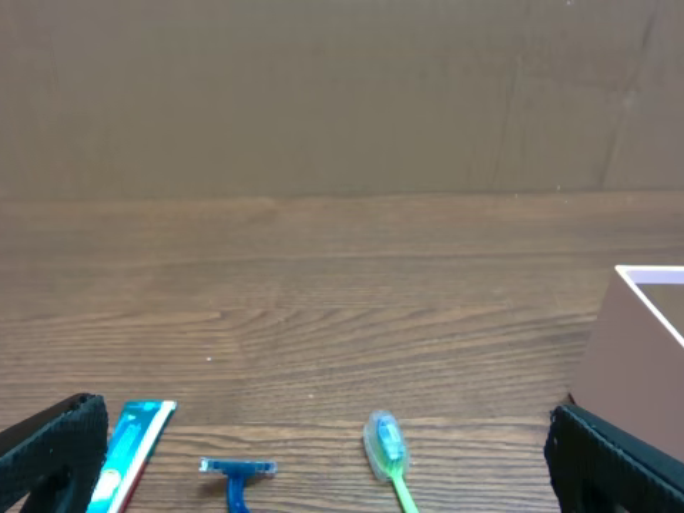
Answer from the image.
Prompt: Would a person carrying the toothbrush at x=382, y=435 over to the blue razor at x=240, y=470 have to move it toward the right or the left side of the photo?
Response: left

Prompt: Does forward motion of 260 millimeters put the gripper's fingertips on the far side of the point level with the toothbrush at x=382, y=435? Write 1 for yes and 0 for no.
Response: 1

Prompt: Based on this camera view, which vertical direction (up or down) moves the gripper away from the blue razor at x=240, y=470?
Response: up

Prompt: up or down in the image to move the gripper away from the toothbrush at x=382, y=435?
Response: up

